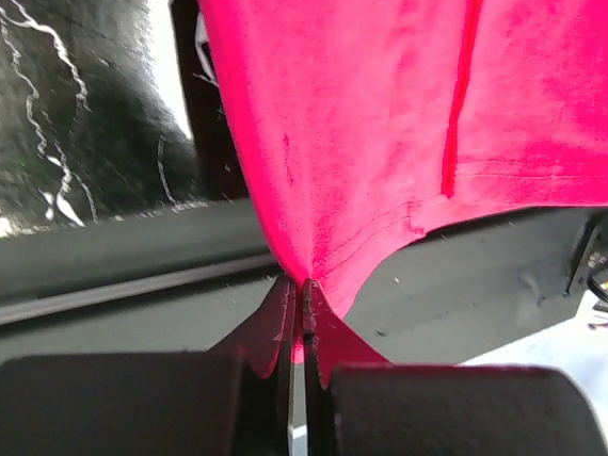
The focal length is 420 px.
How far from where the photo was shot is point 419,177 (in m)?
0.202

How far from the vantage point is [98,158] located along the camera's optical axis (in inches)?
5.95

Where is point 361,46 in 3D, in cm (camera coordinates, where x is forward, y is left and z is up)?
(16.2, -2.2, 7.0)

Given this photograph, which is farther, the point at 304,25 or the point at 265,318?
the point at 304,25

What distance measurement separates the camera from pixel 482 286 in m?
0.289

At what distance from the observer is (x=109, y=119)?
0.484 ft

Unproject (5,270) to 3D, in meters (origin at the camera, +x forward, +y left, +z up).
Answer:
(0.153, 0.111, -0.016)

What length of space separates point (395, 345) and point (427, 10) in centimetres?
19.7

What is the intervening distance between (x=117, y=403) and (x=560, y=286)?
1.248 feet

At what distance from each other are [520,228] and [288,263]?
0.206 m

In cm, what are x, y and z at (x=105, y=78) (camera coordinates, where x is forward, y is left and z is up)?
(14.2, 6.8, 5.1)

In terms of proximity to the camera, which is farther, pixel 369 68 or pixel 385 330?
pixel 385 330

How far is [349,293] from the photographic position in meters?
0.182

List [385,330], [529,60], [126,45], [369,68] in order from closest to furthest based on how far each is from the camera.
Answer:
1. [126,45]
2. [369,68]
3. [529,60]
4. [385,330]

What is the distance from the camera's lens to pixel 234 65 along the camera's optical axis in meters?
0.127

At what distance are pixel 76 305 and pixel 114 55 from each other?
0.100 meters

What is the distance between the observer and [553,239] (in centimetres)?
30.3

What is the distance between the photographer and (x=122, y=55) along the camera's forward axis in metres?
0.141

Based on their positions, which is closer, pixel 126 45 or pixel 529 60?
pixel 126 45

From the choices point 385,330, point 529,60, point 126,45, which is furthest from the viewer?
point 385,330

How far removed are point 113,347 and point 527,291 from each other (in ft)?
0.955

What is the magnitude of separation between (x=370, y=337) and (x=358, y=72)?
16.0 cm

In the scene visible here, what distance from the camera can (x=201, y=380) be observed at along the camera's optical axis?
0.108 ft
